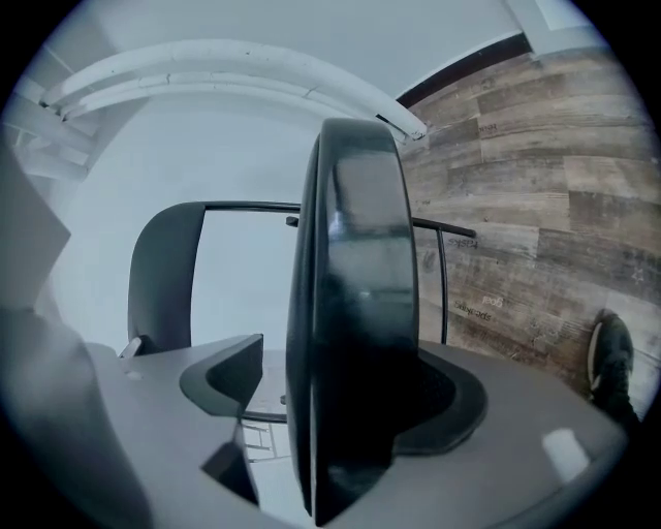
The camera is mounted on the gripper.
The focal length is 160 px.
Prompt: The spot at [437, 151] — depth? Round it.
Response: Approx. 0.48 m.

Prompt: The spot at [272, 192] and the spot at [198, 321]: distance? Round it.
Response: Approx. 0.92 m.

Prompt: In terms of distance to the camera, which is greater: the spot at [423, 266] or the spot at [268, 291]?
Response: The spot at [268, 291].

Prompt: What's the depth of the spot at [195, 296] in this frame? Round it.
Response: Approx. 0.75 m.

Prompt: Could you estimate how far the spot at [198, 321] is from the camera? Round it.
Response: Approx. 0.78 m.

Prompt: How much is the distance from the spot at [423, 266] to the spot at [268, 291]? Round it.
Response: Approx. 0.84 m.

